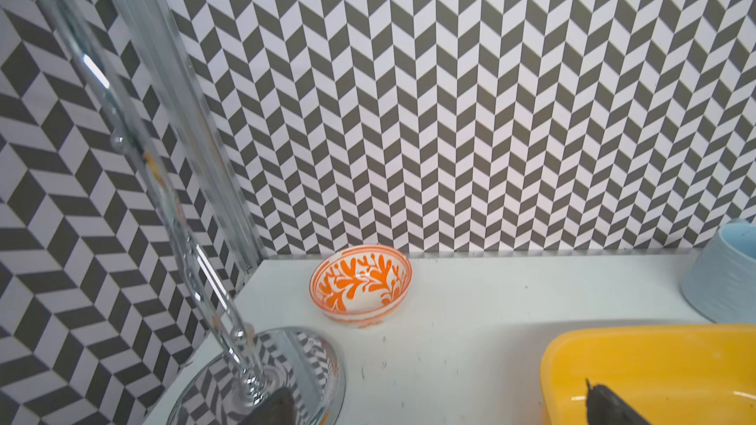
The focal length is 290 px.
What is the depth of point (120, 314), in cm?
30.0
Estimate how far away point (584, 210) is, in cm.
44.7
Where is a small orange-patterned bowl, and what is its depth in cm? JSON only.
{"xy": [362, 280], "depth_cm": 38.7}
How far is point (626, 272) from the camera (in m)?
0.416
